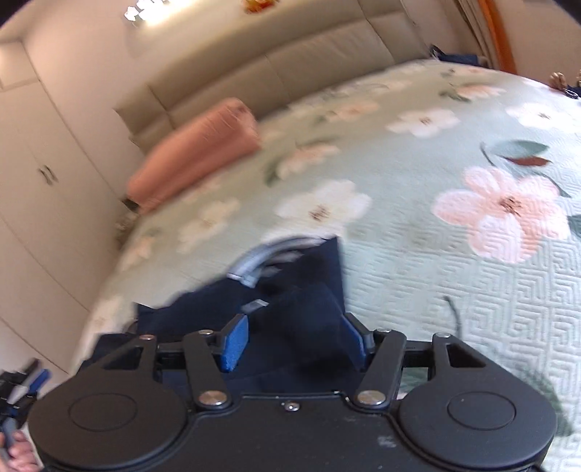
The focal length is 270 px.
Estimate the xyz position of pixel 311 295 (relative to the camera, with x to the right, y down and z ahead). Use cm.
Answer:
(1.8, 4.1, 27.3)

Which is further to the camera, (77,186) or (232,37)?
(77,186)

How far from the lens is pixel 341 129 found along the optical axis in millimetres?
722

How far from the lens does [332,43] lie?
1.126 meters

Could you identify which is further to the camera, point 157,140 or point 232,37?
point 157,140

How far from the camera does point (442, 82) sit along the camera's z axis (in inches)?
29.35

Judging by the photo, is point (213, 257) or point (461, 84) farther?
point (461, 84)

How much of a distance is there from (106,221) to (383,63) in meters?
2.019

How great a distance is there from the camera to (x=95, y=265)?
52.69 inches

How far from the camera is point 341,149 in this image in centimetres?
61.8

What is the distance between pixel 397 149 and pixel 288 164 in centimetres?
30.0

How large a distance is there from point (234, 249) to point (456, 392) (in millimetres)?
472

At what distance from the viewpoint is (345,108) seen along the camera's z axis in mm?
881

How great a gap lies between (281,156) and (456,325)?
2.221 ft

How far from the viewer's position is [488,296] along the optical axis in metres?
0.219

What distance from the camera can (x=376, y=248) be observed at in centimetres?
34.0

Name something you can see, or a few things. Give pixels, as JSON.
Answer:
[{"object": "jacket", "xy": [312, 291]}]

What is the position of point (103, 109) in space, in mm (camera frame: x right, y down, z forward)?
(-1301, -992, 1321)
